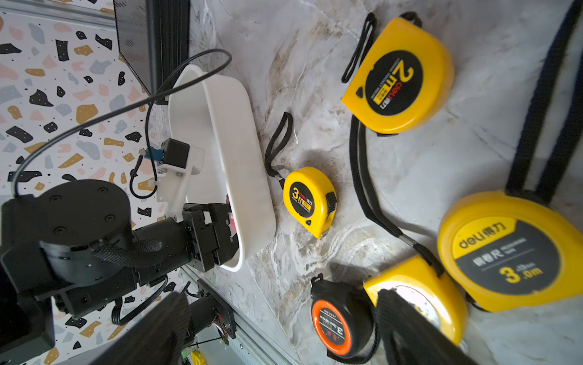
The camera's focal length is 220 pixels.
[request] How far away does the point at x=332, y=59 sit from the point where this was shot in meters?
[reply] 0.190 m
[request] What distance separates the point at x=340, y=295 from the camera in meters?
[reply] 0.203 m
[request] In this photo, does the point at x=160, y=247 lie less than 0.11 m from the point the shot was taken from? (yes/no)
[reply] No
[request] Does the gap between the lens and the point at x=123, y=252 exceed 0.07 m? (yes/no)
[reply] Yes
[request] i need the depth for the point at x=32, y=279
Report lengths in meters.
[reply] 0.150 m
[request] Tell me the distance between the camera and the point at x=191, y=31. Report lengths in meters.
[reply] 0.366 m
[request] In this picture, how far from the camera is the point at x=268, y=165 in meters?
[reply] 0.279 m
